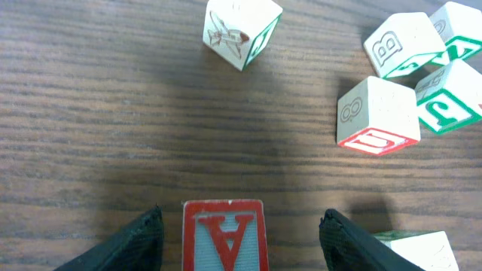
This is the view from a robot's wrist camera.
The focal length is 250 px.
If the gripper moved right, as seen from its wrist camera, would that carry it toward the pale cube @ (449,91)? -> Yes.
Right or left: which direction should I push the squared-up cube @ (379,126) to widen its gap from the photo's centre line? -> Right.
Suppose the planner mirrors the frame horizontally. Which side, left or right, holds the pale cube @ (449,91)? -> Left.
